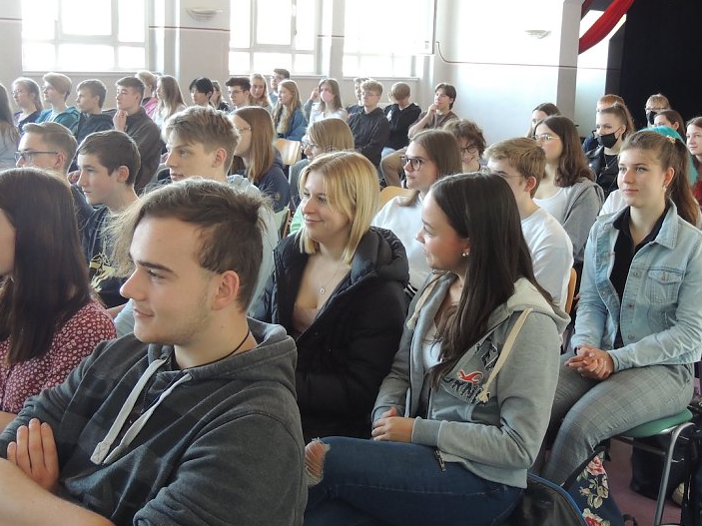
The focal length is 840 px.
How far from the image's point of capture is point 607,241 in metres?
2.80

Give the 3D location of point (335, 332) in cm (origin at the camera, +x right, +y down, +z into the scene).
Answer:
(-4, 18, 216)

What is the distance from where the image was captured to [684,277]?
8.32 ft

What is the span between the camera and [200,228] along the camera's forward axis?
134cm

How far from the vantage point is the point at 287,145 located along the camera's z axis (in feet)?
19.4

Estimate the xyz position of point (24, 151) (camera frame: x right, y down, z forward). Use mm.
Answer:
(-1412, -484, 3650)

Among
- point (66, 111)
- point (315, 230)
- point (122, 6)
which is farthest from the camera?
point (122, 6)

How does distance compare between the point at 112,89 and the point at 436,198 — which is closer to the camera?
the point at 436,198

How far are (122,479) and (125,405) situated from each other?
0.39 feet

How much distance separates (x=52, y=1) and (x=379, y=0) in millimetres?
4762

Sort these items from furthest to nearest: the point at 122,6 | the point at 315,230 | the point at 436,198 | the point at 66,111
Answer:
the point at 122,6
the point at 66,111
the point at 315,230
the point at 436,198

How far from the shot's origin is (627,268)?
8.92 ft

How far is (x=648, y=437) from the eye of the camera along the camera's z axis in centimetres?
233

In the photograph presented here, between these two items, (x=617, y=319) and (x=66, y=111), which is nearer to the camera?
(x=617, y=319)

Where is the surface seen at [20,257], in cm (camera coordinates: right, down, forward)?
(-75, -1, 190)

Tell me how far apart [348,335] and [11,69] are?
8305mm

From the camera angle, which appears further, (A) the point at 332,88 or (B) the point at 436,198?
(A) the point at 332,88

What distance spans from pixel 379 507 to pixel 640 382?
102 centimetres

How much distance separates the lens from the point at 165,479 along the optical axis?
4.16 ft

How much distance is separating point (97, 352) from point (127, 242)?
215 mm

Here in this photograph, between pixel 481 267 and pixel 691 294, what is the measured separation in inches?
38.3

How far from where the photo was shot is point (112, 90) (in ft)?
33.0

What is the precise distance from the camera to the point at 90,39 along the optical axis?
10253 millimetres
